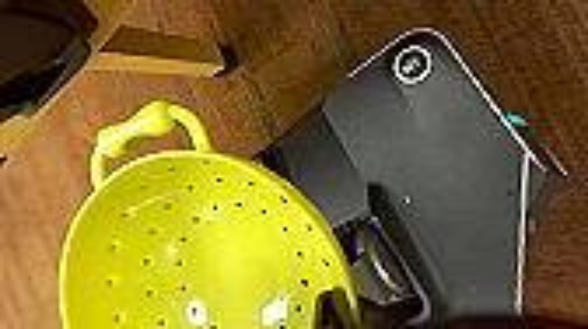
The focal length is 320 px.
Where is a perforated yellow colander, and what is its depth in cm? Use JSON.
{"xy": [201, 253], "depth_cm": 17.3}
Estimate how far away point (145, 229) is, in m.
0.166
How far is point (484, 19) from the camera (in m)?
0.663
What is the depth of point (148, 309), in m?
0.163
